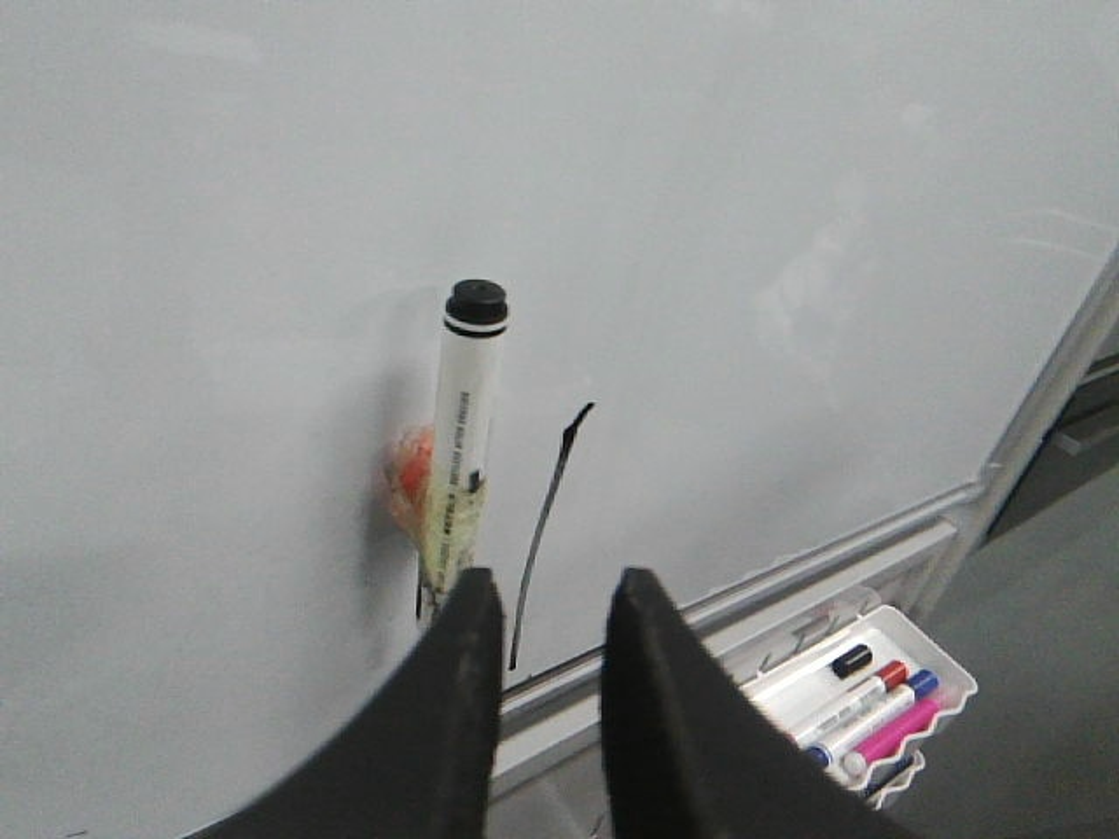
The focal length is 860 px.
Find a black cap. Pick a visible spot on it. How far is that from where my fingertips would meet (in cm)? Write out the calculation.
Where the fingertips would meet: at (557, 629), depth ≈ 11.6 cm
Black cap: at (476, 301), depth ≈ 19.9 cm
Forward = object depth − fingertip depth = 19.9 − 11.6 = 8.3 cm
Right of the fingertips ≈ -1.9 cm
Down from the fingertips ≈ -5.2 cm
Straight-line distance = √(forward² + right² + down²) = √(8.3² + (-1.9)² + (-5.2)²) = 10.0 cm
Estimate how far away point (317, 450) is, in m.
0.217
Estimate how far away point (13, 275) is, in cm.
15.2
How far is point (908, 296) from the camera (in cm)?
38.1
